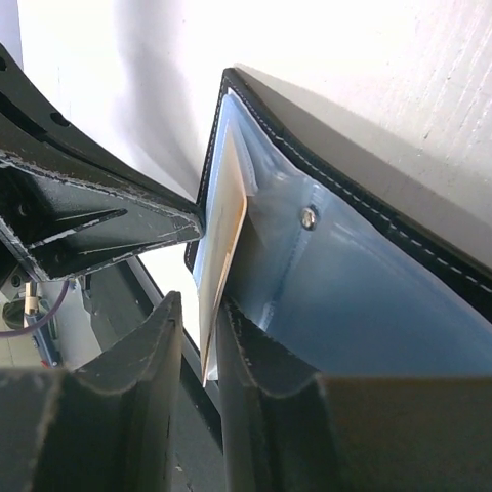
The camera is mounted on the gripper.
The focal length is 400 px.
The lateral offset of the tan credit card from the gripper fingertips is 0.4 in right.
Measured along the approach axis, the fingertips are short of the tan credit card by 0.9 in.
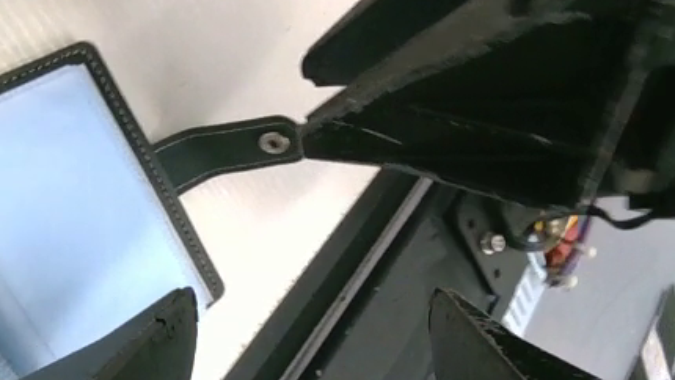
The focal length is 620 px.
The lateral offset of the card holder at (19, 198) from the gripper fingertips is 3.3 in left.
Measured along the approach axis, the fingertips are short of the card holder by 1.4 in.
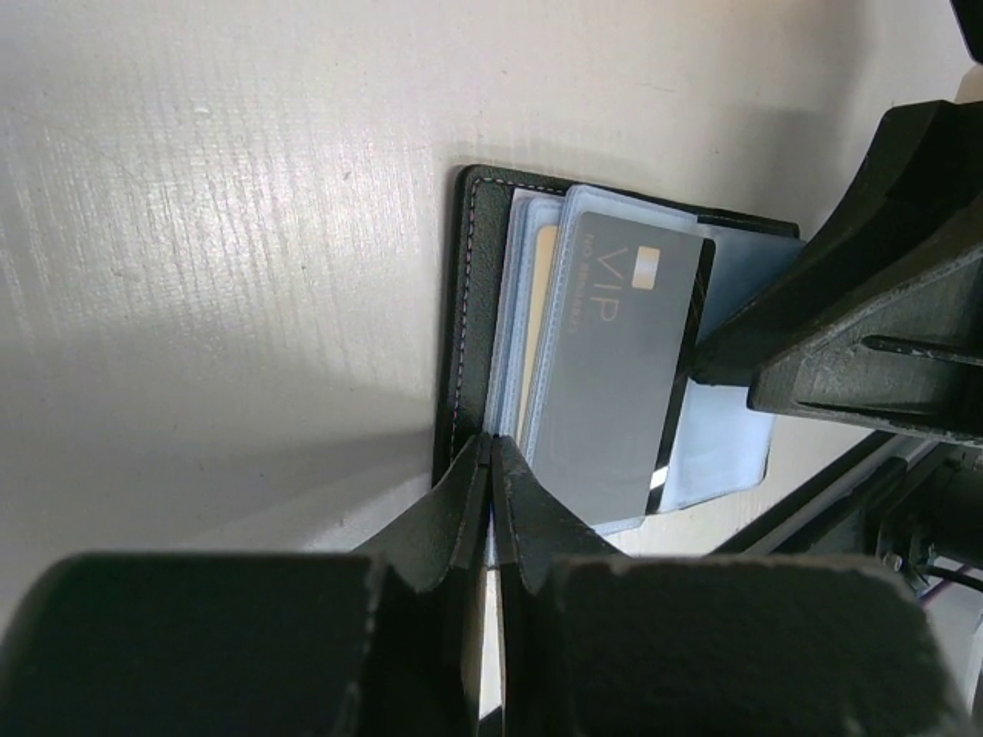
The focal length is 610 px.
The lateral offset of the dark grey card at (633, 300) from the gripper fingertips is 1.5 in right.
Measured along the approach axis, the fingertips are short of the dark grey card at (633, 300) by 1.5 in.
